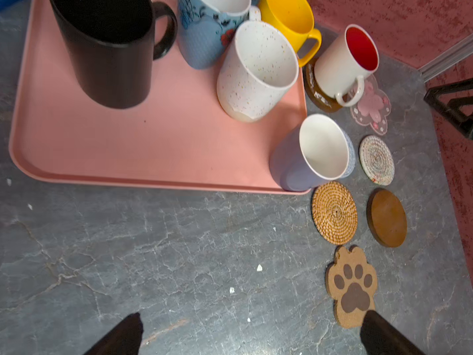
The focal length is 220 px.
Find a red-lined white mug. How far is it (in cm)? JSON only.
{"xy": [348, 62], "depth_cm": 37.3}
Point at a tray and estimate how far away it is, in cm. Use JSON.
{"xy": [171, 142], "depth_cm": 29.7}
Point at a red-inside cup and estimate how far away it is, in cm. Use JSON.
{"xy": [361, 46], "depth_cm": 41.1}
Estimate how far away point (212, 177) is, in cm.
31.4
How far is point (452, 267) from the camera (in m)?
0.540
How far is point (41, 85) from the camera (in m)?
0.246
